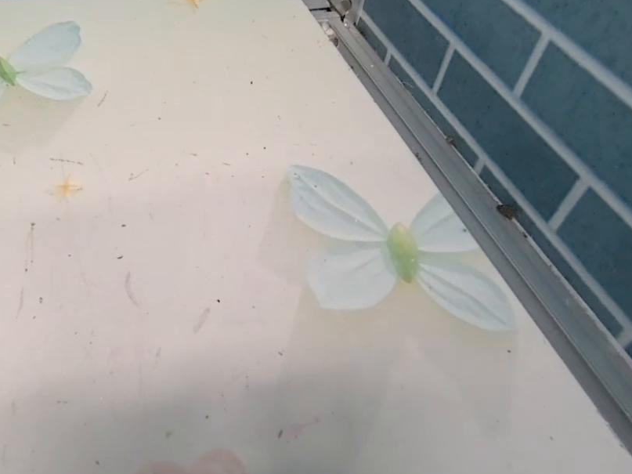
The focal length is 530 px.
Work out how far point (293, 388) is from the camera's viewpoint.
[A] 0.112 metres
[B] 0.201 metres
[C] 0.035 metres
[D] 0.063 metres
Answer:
B
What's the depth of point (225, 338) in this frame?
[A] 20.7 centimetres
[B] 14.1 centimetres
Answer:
A
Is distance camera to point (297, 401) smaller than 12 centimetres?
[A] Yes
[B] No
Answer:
B
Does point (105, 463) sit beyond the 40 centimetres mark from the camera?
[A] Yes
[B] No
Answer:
B
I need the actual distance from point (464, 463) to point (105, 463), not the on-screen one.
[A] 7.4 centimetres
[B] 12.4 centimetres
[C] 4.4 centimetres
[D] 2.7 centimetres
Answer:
B
